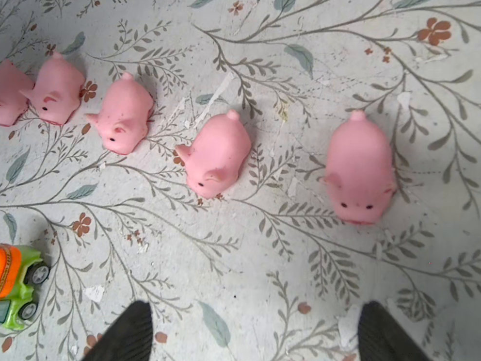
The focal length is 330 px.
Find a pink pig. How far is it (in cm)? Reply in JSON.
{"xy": [219, 150], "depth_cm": 17.7}
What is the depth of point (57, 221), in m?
0.236
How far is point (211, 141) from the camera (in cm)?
18.0
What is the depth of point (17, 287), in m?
0.213
